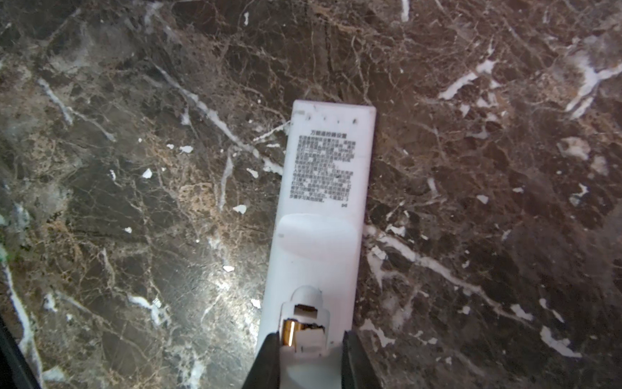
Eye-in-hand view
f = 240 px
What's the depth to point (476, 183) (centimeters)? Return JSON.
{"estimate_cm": 14.3}
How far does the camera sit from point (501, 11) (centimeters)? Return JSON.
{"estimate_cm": 16.0}
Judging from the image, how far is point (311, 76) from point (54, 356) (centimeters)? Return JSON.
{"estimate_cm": 23.7}
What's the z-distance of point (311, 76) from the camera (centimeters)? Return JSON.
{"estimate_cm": 16.4}
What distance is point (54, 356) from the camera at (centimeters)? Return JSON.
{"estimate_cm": 14.6}
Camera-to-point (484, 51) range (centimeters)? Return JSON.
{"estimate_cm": 15.7}
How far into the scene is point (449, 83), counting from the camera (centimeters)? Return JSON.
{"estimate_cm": 15.5}
